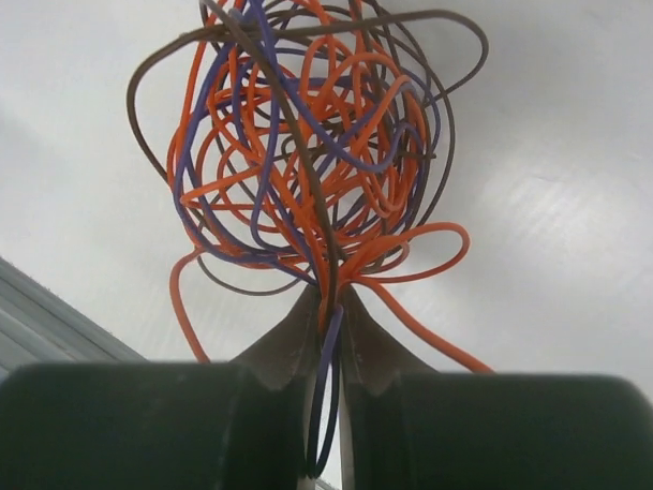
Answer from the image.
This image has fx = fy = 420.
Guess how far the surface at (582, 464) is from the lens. 2.9 cm
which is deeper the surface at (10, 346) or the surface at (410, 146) the surface at (10, 346)
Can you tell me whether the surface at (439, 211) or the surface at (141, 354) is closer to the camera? the surface at (439, 211)
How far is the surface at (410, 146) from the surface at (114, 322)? 21.1 cm
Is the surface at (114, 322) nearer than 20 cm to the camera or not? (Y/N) N
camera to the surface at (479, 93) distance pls 17.3 cm
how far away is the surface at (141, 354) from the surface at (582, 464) 27.7 cm
